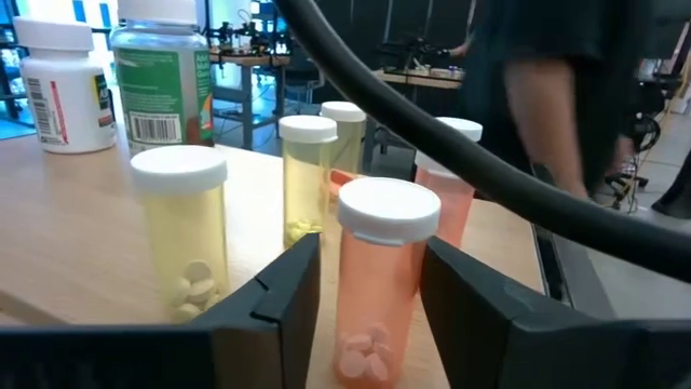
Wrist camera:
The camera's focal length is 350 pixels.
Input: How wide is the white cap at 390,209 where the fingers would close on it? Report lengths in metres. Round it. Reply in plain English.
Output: The breadth of the white cap at 390,209 is about 0.03 meters.
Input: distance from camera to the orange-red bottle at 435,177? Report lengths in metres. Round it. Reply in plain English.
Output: By my estimate, the orange-red bottle at 435,177 is 0.13 meters from the camera.
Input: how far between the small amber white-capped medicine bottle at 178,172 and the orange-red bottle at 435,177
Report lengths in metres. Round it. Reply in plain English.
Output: The small amber white-capped medicine bottle at 178,172 and the orange-red bottle at 435,177 sit about 0.09 meters from each other.
